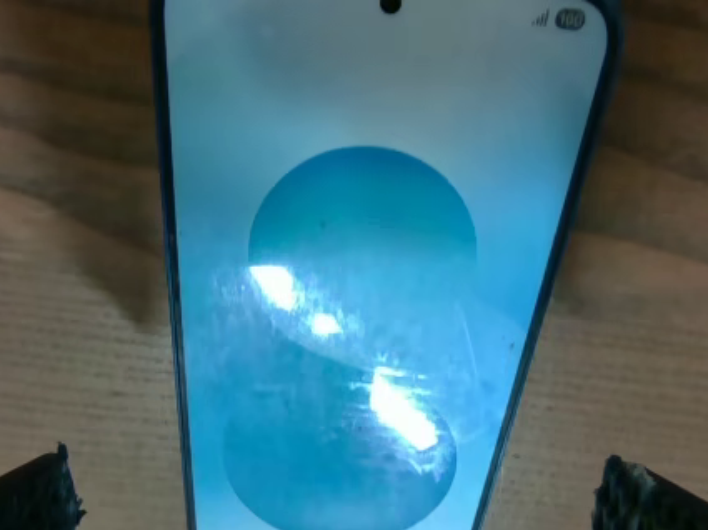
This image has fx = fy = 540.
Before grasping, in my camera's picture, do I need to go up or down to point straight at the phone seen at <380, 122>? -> up
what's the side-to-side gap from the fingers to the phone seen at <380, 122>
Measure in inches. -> right 0.3 in
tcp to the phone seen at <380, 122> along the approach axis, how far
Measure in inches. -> 1.0 in
